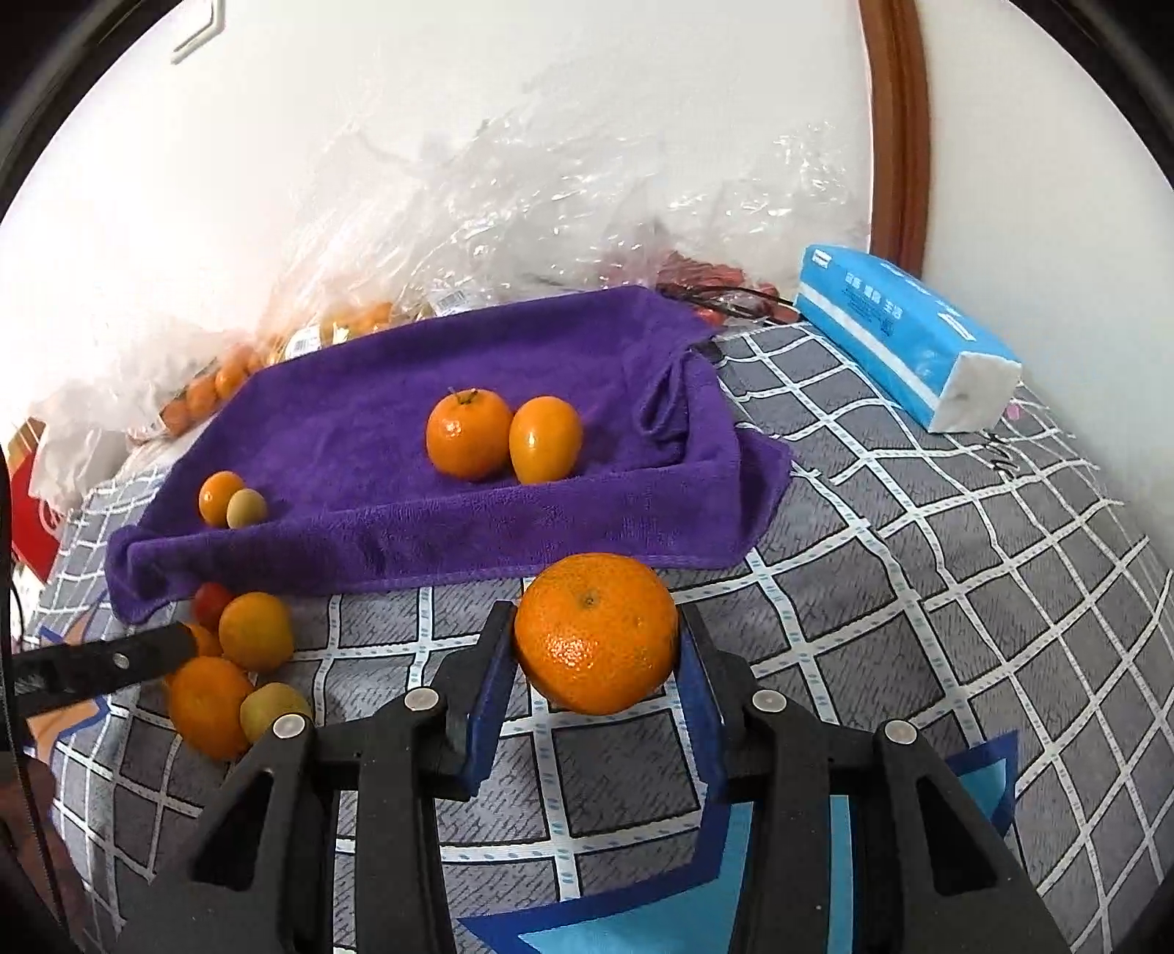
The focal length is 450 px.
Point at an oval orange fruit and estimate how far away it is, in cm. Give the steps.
Location: (545, 439)
Endpoints: (508, 440), (582, 440)
Size in the image = 582 - 508 = 74 px
Physical size: about 3.1 cm
Depth = focal length * physical size / size in the image = 450 * 3.1 / 74 = 18.9 cm
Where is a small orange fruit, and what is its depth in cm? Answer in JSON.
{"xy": [221, 497], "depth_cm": 18.7}
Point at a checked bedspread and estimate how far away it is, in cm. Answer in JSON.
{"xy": [954, 588], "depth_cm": 12.9}
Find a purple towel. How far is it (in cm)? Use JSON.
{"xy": [441, 529], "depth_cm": 15.2}
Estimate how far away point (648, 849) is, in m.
0.093
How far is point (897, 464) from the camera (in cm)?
17.5
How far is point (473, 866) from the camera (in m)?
0.090
